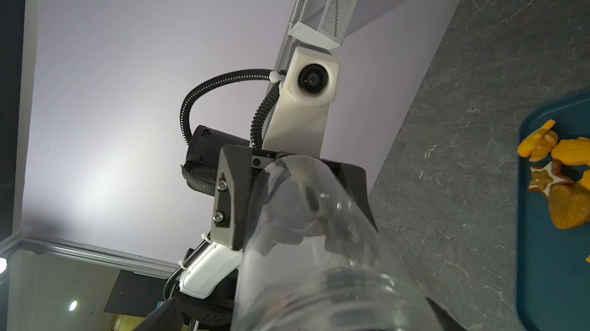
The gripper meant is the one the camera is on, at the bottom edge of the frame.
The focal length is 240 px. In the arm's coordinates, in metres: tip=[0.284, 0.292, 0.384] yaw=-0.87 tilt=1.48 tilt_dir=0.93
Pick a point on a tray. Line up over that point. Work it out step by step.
Tray: pixel (573, 313)
Spot straight below the gripper: right of the picture
Offset right in the picture ~ -0.057 m
Offset up in the picture ~ 0.080 m
Picture right, in the arm's axes = (cos(yaw), sin(yaw)) = (cos(-0.87), sin(-0.87)) = (0.645, -0.764)
Picture up, in the arm's axes = (-sin(yaw), cos(yaw)) = (0.764, 0.645)
Move = offset right * picture right + offset up * picture up = -0.057 * (0.645, -0.764) + 0.080 * (0.764, 0.645) = (0.024, 0.095) m
Target = tip + move = (0.284, 0.292) + (0.024, 0.095) = (0.308, 0.387) m
Distance to move = sqrt(0.024**2 + 0.095**2) = 0.098 m
Lined up already (within 0.02 m)? 0.098 >= 0.02, so no
